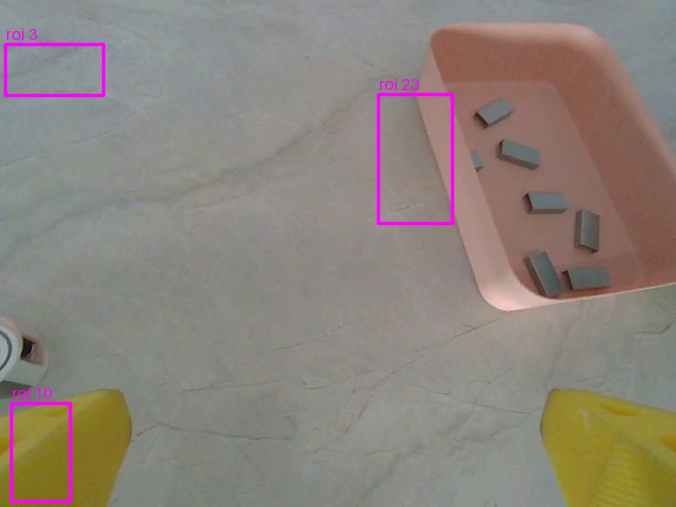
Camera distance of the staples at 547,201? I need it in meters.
0.264
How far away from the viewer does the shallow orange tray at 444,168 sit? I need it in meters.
0.254
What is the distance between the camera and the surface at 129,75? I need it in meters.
0.256
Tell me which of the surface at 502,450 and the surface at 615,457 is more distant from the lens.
surface at 502,450
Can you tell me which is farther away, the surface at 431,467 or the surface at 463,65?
surface at 463,65
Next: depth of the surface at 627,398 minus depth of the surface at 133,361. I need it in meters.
0.035
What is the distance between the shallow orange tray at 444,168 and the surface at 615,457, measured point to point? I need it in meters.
0.203
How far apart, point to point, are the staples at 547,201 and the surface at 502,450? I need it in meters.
0.151
